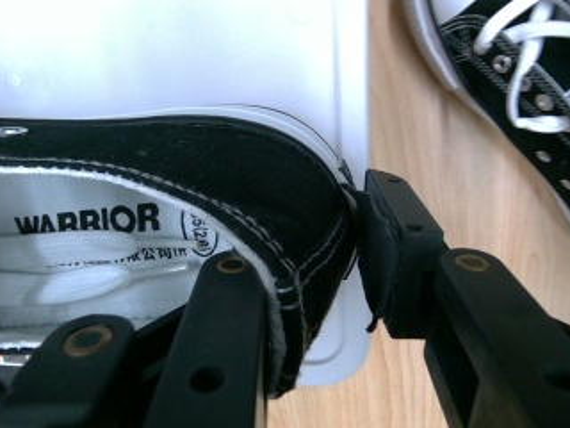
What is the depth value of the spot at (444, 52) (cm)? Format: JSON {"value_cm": 23.4}
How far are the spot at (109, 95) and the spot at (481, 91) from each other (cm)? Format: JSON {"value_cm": 20.7}
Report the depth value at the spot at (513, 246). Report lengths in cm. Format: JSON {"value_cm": 28.3}
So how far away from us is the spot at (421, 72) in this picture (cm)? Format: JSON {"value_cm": 26.9}
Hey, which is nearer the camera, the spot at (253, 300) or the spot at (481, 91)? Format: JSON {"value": "spot at (253, 300)"}
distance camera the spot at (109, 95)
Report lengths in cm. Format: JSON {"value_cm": 14.0}
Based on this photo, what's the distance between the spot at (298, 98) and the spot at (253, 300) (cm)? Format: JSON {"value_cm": 7.9}
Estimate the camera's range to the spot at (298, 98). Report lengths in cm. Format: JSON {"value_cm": 12.7}
